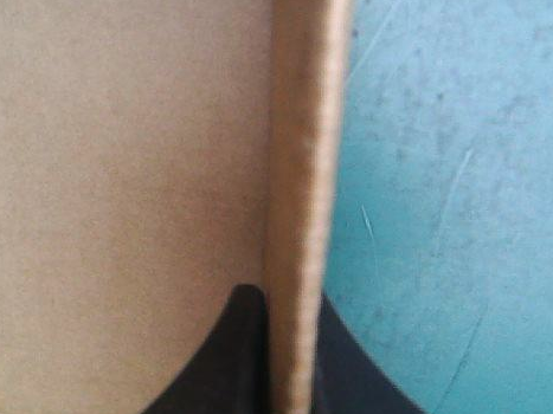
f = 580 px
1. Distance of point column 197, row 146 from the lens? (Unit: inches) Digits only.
6.8
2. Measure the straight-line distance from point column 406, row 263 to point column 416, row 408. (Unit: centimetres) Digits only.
10.9
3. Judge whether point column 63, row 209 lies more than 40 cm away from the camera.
No.
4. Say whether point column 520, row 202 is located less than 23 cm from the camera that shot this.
Yes.
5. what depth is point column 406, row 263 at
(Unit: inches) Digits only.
7.3
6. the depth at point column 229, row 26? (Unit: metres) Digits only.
0.165
